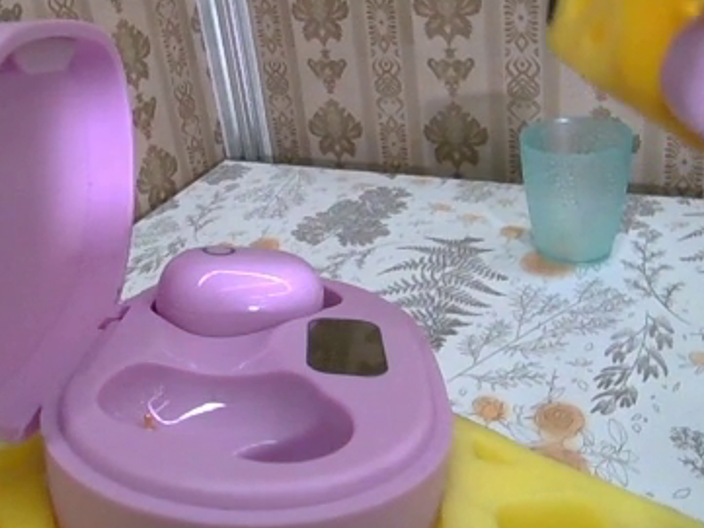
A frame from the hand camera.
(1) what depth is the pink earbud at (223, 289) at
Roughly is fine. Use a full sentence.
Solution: The z-distance from the camera to the pink earbud at (223, 289) is 9 cm.
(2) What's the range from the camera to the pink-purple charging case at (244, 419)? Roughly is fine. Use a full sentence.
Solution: The pink-purple charging case at (244, 419) is at a depth of 7 cm.
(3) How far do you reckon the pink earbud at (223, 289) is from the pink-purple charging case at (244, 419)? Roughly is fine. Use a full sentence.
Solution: Between the pink earbud at (223, 289) and the pink-purple charging case at (244, 419), the distance is 2 cm.
